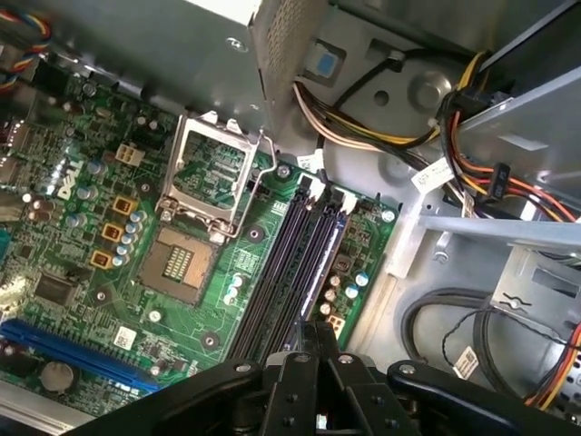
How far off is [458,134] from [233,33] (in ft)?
0.478

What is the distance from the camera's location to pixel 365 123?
235 millimetres

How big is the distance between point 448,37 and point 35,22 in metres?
0.220

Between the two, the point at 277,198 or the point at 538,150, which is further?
the point at 277,198

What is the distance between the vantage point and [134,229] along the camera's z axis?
0.716ft

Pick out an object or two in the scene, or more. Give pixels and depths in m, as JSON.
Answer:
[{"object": "processor socket", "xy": [177, 263], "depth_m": 0.227}, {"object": "ram", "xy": [318, 272], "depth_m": 0.203}]

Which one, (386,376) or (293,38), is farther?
(293,38)

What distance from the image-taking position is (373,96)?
9.26 inches

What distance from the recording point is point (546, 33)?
14.0 centimetres

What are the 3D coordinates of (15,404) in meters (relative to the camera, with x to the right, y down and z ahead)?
(-0.167, 0.111, 0.216)

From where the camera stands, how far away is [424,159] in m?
0.234

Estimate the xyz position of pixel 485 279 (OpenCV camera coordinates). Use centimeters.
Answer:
(13.2, 3.9, 24.2)

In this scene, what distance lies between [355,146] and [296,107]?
0.046 metres

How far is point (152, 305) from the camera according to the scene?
0.228 metres

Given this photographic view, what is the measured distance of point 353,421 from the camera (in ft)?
0.281

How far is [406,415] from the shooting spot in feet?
0.264

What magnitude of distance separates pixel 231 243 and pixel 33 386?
6.14 inches

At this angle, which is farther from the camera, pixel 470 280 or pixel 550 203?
pixel 470 280
